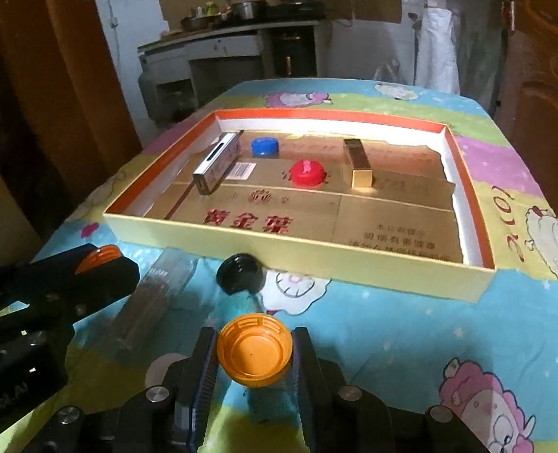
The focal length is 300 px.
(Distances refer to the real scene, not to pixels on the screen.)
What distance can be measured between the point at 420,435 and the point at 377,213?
19.4 cm

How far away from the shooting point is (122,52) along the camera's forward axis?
7.158 feet

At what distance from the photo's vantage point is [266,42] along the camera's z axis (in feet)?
5.085

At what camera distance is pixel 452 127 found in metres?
0.385

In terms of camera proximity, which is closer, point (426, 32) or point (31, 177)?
point (31, 177)

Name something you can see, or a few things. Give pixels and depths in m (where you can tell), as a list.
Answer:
- counter (408, 343): 0.155 m
- black cap (240, 273): 0.189 m
- clear plastic case (152, 305)

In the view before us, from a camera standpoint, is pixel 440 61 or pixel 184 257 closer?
pixel 184 257

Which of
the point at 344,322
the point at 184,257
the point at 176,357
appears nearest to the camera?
the point at 176,357

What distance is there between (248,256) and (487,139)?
39.8 cm

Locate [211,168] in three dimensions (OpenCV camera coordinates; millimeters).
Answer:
(-62, -55, 275)

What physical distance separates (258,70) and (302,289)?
1896 millimetres

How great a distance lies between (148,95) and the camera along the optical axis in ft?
6.876

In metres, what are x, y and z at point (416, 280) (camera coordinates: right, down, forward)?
(0.085, 0.031, 0.171)

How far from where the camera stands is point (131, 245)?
0.794 ft

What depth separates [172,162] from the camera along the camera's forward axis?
314mm

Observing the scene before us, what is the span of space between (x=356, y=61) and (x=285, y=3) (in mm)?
677

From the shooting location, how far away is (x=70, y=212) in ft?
1.006

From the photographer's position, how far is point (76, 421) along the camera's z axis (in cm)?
5.3
